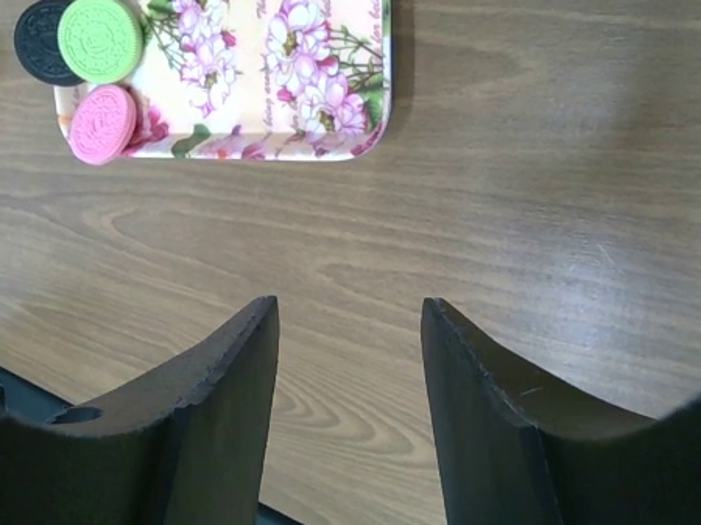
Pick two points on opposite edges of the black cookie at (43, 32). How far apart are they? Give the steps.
Real size ~ 4.4 cm
Endpoints: (38, 2), (52, 85)
Size in pixels = sqrt((52 - 38)**2 + (85 - 2)**2) = 84 px
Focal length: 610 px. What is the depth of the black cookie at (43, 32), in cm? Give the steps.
Distance from the camera = focal length * real size / size in pixels = 610 * 4.4 / 84 = 32.0 cm
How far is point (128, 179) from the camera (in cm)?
35.2
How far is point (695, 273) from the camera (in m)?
0.208
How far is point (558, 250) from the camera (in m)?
0.231
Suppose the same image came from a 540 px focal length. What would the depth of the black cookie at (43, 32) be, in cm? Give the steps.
Distance from the camera = focal length * real size / size in pixels = 540 * 4.4 / 84 = 28.3 cm
